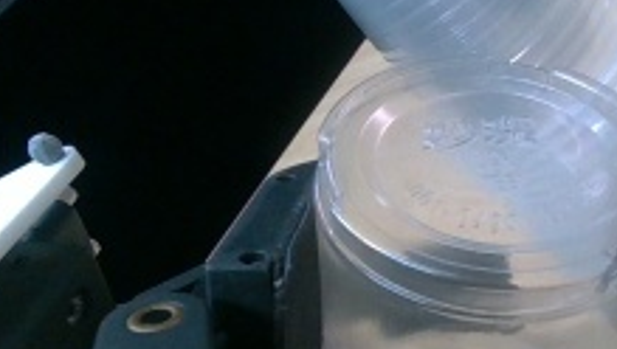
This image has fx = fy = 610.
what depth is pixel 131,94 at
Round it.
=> 35 in
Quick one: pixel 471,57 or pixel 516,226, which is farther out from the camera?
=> Pixel 471,57
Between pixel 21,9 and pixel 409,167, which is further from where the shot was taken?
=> Pixel 21,9
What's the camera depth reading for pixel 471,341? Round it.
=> 3 in
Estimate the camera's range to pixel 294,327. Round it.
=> 3 in
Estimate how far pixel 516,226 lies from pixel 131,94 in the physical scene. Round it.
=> 34 in
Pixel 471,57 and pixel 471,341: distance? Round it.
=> 3 in
